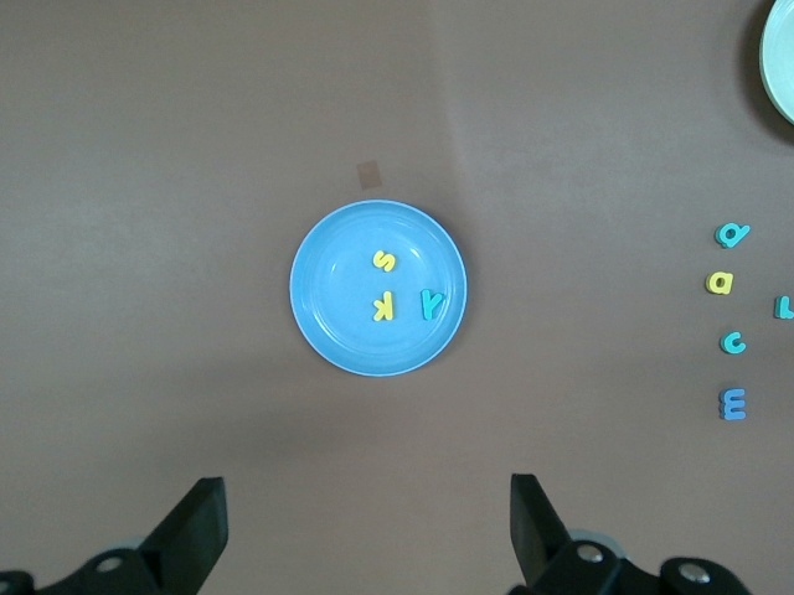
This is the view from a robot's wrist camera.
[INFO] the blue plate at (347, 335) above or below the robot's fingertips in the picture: above
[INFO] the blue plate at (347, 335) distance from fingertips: 402 millimeters
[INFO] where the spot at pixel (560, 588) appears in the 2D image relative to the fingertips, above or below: below
